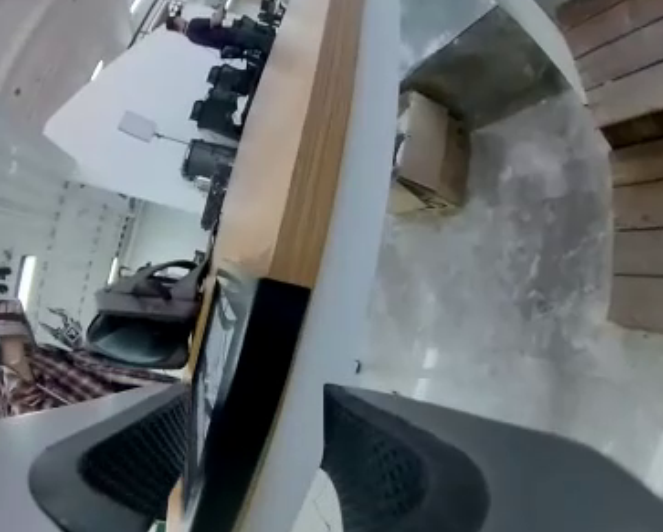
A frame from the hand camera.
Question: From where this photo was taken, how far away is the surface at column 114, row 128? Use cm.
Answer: approx. 265.1 cm

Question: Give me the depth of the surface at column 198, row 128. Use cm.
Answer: approx. 322.5 cm

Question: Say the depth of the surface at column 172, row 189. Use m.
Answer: approx. 3.095 m

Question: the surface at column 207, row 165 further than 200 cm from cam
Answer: yep

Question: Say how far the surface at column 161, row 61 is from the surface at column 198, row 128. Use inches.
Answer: approx. 53.1 in

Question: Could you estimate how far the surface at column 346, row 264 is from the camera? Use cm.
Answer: approx. 12.3 cm

